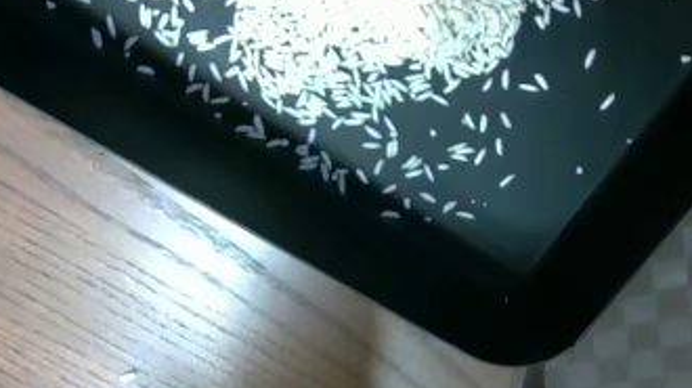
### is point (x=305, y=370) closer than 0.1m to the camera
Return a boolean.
false

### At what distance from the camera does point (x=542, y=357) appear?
0.212m

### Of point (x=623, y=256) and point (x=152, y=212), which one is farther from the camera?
point (x=152, y=212)

